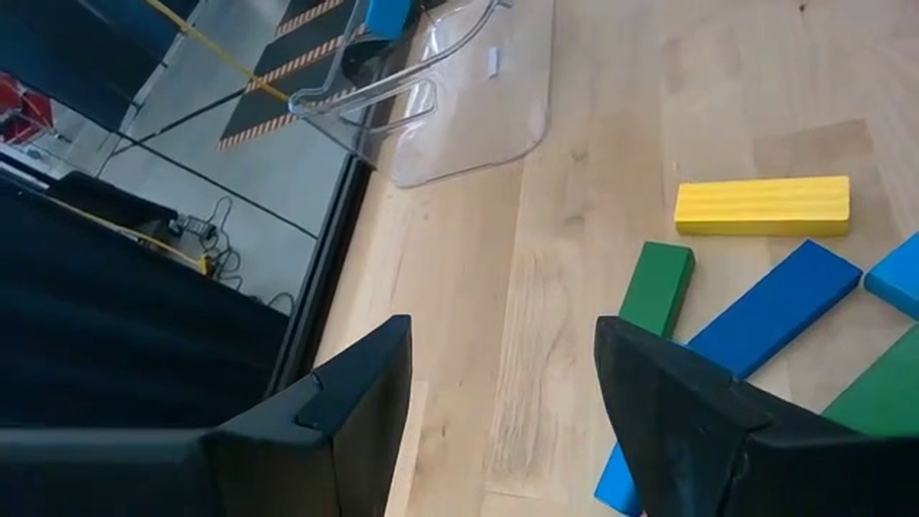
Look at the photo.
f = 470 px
> From the spot where the gripper fingertips meet, where is the green bar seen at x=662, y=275? I want three numbers in centimetres, along the camera axes x right, y down, z forward.
(8.9, -1.3, 12.2)
